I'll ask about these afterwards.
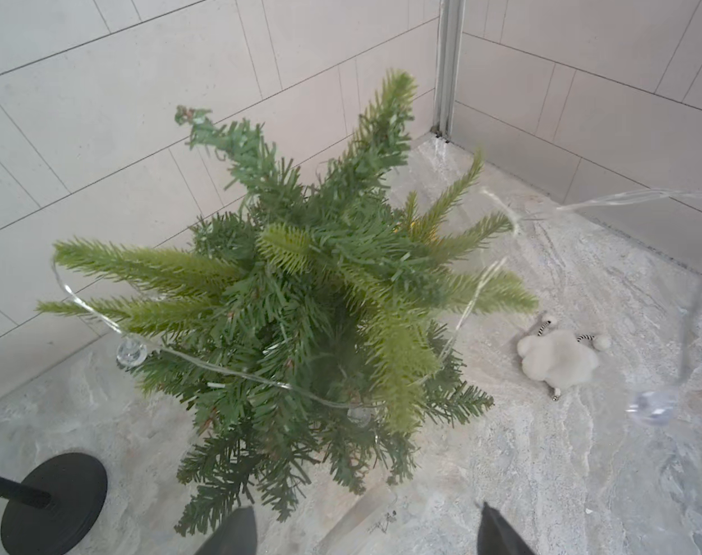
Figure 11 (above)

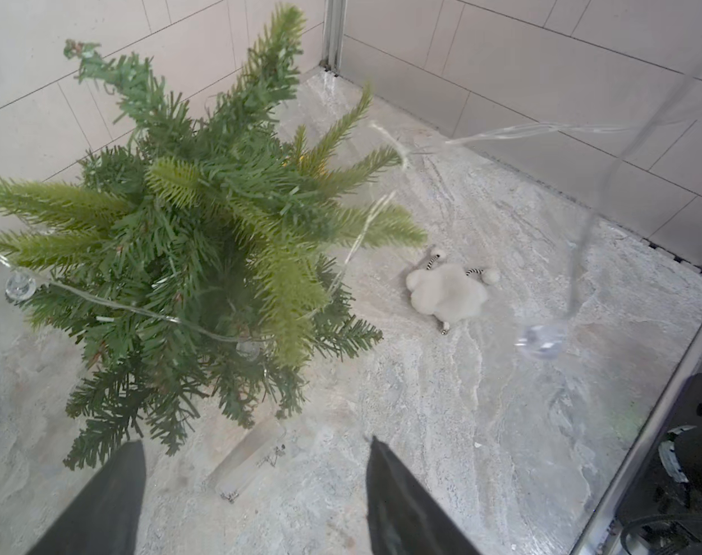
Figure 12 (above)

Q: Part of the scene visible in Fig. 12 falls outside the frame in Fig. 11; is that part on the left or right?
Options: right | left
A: right
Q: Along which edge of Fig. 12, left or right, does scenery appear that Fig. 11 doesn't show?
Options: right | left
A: right
